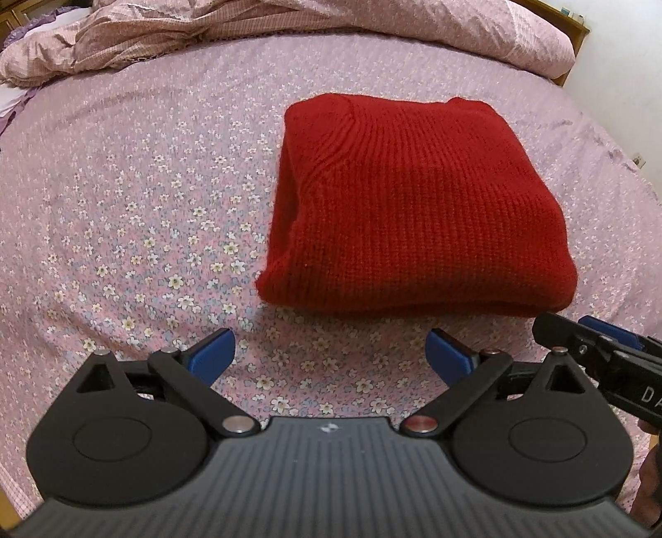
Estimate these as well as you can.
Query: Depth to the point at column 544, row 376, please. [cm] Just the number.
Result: 7.2
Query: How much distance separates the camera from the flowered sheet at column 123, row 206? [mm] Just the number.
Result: 239
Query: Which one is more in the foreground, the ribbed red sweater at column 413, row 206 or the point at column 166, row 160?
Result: ribbed red sweater at column 413, row 206
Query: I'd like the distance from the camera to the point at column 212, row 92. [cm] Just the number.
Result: 36.9
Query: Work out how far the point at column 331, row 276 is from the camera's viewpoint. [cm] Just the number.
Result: 15.3
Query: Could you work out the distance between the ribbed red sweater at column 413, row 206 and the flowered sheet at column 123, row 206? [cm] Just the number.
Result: 25.0
